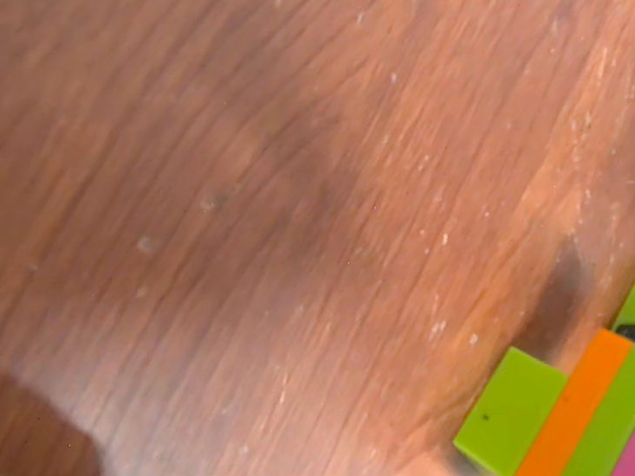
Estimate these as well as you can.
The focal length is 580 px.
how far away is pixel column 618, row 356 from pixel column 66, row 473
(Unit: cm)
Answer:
13.7
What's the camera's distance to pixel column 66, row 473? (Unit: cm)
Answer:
9.9
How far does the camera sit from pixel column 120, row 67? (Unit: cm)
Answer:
8.6
